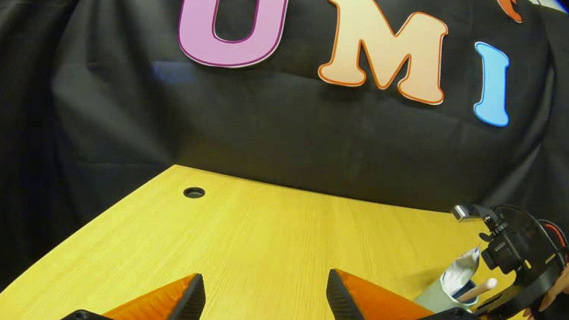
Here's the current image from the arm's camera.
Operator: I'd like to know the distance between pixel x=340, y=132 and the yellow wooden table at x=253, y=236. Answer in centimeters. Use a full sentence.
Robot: The yellow wooden table at x=253, y=236 lies at a distance from pixel x=340, y=132 of about 36.9 cm.
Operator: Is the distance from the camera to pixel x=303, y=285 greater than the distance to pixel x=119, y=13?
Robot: no
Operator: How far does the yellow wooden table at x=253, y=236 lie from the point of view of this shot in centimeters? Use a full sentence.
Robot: In this image, the depth of the yellow wooden table at x=253, y=236 is roughly 44.4 cm.
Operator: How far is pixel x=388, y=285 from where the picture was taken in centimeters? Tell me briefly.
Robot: Judging by eye, pixel x=388, y=285 is 35.1 cm from the camera.
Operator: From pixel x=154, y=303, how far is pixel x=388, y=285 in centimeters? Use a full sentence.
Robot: The direct distance between pixel x=154, y=303 and pixel x=388, y=285 works out to 40.7 cm.
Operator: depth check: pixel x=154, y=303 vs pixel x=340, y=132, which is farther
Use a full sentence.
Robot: Given pixel x=154, y=303 and pixel x=340, y=132, the farther one from the lens is pixel x=340, y=132.
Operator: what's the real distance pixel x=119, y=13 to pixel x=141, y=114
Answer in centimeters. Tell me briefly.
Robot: Straight-line distance, pixel x=119, y=13 to pixel x=141, y=114: 40.2 cm.
